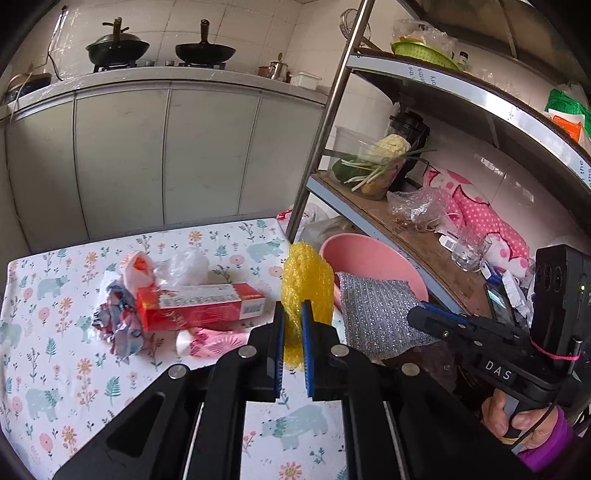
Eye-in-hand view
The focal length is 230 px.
[request] The surface at column 241, row 173 vs the surface at column 364, row 222: is the first one farther from the camera?
[reply] yep
[request] Give the pixel coordinates of the metal shelf rack.
[reply] column 425, row 236
